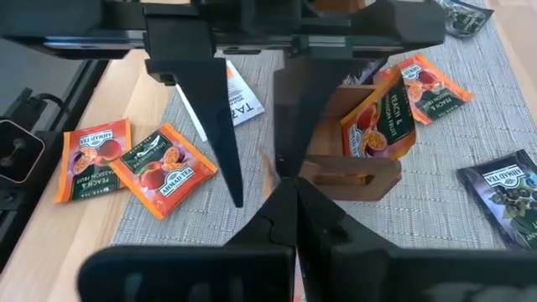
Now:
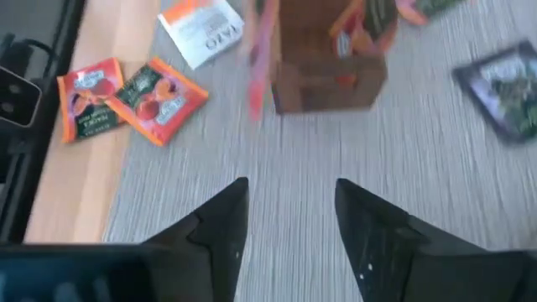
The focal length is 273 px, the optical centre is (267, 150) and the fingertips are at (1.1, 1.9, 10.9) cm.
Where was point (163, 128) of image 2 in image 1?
[165, 199]
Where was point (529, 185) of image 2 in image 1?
out of view
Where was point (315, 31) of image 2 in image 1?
[326, 116]
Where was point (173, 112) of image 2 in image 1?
[178, 184]
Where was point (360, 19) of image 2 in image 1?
[374, 119]
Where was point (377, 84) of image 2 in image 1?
[390, 183]
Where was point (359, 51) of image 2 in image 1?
[373, 149]
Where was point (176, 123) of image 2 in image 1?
[180, 196]
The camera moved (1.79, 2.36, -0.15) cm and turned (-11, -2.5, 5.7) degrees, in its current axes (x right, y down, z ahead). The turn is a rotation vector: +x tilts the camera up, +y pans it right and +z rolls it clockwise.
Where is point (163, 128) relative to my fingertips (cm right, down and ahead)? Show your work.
In image 1: (165, 199)
Lens distortion: small
Without the rotation = (165, 199) rotated by (11, 2.5, -5.7) degrees = (183, 155)
Shift in y = 155 − 128 = 27 px
Pixels from centre = 155 − 150 = 5 px
Depth = (focal length × move down − pixels from centre × move ahead) ÷ shift = (273 × 2.36 − 5 × (-0.15)) ÷ 27 = (644.28 − (-0.75)) ÷ 27 = 645.03 ÷ 27 = 23.9 cm
Right of the camera = (x − centre x) × depth ÷ focal length = (163 − 267) × 23.9 ÷ 273 = -9.1 cm
Down from the camera = (y − centre y) × depth ÷ focal length = (128 − 150) × 23.9 ÷ 273 = -1.9 cm
Offset = (right, down, depth) − fingertips = (-9.1, -1.9, 23.9) − (1.1, 1.9, 10.9) = (-10.2, -3.8, 13.0) cm
Would the fingertips close on that exact spot? no
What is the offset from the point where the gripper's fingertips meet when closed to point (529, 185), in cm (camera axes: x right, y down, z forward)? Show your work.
In image 1: out of view, so can't triangulate
Estimated depth ≈ 19.2 cm
Right of the camera ≈ 18.7 cm
Down from the camera ≈ 2.5 cm
Offset = (right, down, depth) − fingertips = (18.7, 2.5, 19.2) − (1.1, 1.9, 10.9) = (17.6, 0.6, 8.3) cm
Would the fingertips close on that exact spot? no
